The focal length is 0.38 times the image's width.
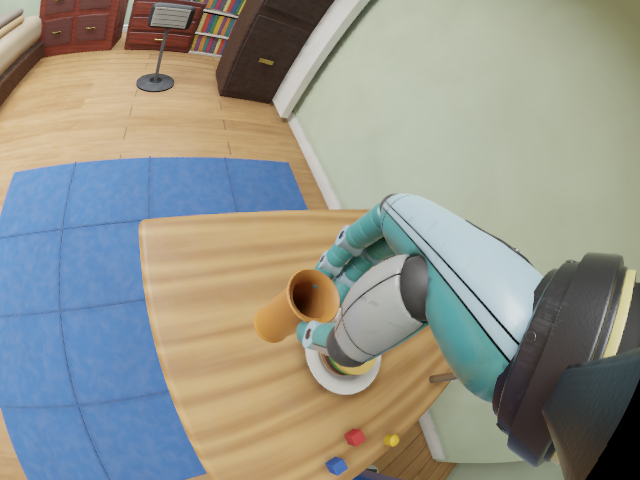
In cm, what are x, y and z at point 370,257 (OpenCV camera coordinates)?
(4.2, 1.4, 19.7)

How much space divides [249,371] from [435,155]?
4.011ft

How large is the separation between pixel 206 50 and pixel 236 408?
10.565ft

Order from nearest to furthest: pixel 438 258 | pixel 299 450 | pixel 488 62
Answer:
pixel 438 258, pixel 299 450, pixel 488 62

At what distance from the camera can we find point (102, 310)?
0.690 meters

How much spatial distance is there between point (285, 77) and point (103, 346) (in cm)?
233.2

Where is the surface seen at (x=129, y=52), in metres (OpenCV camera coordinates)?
(-2.023, -1.991, 1.426)

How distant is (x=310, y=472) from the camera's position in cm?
27.7

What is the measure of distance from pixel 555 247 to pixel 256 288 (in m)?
1.135

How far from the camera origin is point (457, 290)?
0.063m

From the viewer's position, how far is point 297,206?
1.577 meters

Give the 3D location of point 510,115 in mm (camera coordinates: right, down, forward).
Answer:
(858, -561, 747)

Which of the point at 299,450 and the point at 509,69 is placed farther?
the point at 509,69

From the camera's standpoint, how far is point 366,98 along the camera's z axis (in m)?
1.381

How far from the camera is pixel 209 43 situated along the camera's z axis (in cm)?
192.0

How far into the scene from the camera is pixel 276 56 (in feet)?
5.216

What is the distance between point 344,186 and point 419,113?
71.5cm

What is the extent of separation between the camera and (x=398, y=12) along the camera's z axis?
3.373 ft

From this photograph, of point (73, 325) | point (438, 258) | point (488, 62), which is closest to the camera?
point (438, 258)

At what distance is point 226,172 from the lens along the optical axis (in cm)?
139.7

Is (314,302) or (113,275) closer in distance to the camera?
(314,302)

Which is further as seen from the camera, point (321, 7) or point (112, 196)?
point (321, 7)

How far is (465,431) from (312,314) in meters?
1.621
